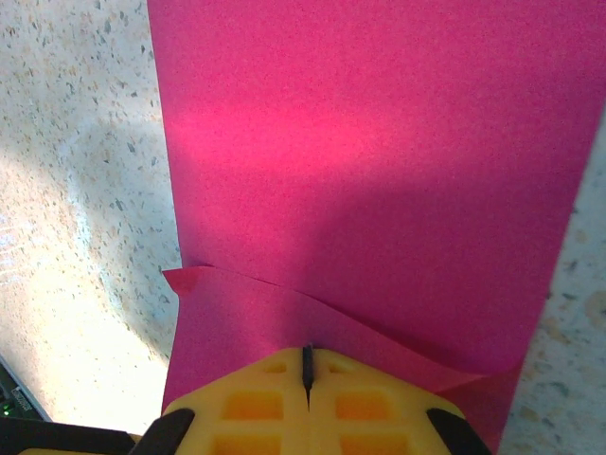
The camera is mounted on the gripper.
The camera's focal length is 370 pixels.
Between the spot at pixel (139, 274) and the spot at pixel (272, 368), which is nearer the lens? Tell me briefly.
Going with the spot at pixel (272, 368).

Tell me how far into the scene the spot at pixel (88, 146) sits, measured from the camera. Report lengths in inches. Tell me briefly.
Roughly 5.4 inches from the viewpoint.

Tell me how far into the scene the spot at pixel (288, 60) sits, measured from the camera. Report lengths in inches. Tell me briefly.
Somewhere near 2.9 inches.

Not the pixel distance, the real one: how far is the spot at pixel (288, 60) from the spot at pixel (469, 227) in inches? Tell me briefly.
~1.8 inches

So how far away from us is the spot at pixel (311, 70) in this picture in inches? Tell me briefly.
Depth: 2.8 inches.

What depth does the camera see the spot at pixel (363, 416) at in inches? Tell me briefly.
Approximately 2.8 inches.

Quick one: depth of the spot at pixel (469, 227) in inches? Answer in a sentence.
I'd estimate 2.4 inches.

